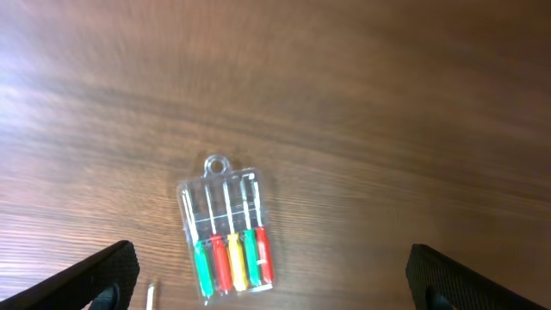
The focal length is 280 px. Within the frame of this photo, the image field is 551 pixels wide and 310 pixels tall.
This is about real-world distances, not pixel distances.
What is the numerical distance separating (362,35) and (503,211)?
10.46 inches

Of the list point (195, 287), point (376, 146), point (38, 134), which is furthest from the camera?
point (376, 146)

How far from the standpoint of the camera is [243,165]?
254mm

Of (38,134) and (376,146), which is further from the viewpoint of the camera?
(376,146)

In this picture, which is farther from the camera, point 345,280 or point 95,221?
point 345,280

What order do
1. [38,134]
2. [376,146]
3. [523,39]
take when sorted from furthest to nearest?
[523,39]
[376,146]
[38,134]

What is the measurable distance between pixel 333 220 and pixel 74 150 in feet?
0.784

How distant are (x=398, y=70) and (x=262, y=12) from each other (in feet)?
0.471

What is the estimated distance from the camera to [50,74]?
0.214m

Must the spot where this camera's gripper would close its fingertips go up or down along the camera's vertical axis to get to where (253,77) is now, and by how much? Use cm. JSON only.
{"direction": "up", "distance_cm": 10.2}

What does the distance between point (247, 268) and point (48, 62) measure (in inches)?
9.39

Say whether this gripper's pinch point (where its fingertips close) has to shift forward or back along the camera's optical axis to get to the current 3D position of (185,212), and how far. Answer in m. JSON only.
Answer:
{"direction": "forward", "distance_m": 0.154}

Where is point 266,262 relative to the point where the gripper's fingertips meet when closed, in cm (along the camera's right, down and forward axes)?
(-0.6, 6.9, 17.4)

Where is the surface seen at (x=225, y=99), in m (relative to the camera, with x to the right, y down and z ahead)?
(-0.042, -0.048, 0.244)

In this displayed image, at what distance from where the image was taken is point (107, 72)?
0.729 ft

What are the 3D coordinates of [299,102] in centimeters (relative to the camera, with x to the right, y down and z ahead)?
(2.4, -4.8, 25.9)

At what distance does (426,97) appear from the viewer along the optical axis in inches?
11.27

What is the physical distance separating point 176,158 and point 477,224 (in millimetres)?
338

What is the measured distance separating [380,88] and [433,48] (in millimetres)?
72

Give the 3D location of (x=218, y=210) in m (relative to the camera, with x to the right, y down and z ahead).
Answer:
(-0.050, 0.051, 0.254)

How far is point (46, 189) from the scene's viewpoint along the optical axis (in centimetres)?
22.3

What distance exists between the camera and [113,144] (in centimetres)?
23.0

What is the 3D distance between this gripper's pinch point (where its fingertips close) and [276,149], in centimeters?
16.9

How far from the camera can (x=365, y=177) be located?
0.925 ft

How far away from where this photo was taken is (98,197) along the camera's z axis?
23.2 cm

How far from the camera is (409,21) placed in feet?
0.893

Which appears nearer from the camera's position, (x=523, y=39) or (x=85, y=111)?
(x=85, y=111)
